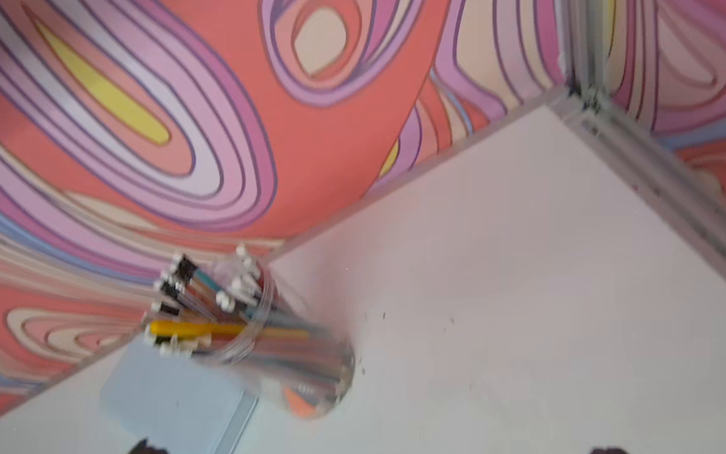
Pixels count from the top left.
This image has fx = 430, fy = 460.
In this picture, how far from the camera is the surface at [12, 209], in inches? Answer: 19.1
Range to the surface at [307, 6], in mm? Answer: 426
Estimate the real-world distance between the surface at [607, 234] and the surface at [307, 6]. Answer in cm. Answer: 35.3
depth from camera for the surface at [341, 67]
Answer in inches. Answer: 18.4
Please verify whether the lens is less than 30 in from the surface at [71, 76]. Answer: Yes.
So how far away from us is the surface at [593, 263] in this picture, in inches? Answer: 14.8
